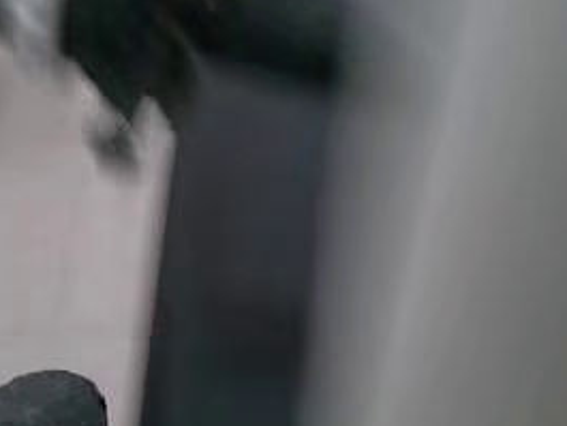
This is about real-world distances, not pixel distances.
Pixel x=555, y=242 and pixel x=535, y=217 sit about 0.3 cm from each other.
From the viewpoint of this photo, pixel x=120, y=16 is 22.6 cm away.
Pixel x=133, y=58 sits 23.1 cm from the camera.
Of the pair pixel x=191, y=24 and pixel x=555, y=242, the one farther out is pixel x=191, y=24.
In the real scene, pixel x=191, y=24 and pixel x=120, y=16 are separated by 1.8 cm, point to point.
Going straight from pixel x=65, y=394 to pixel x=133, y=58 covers 15.2 cm.
